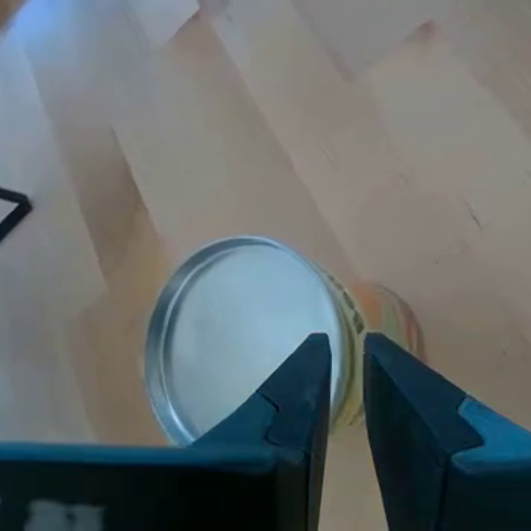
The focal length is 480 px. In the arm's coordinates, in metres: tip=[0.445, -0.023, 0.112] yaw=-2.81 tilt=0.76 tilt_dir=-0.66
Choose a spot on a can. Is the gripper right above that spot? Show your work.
Can: pixel (248, 297)
Where the gripper would land: (445, 375)
Gap right in the picture ≈ -0.035 m
Gap up in the picture ≈ 0.019 m
Picture right, in the arm's axes = (cos(yaw), sin(yaw)) = (cos(-2.81), sin(-2.81)) = (-0.946, -0.326)
Picture up, in the arm's axes = (-sin(yaw), cos(yaw)) = (0.326, -0.946)
Move = gap right × picture right + gap up × picture up = -0.035 × (-0.946, -0.326) + 0.019 × (0.326, -0.946) = (0.039, -0.007) m
New position = tip + move = (0.445, -0.023) + (0.039, -0.007) = (0.484, -0.030) m
Length of the move = √(0.039² + (-0.007)²) = 0.040 m
Lined up (within 0.02 m)? 0.040 ≥ 0.02, so no
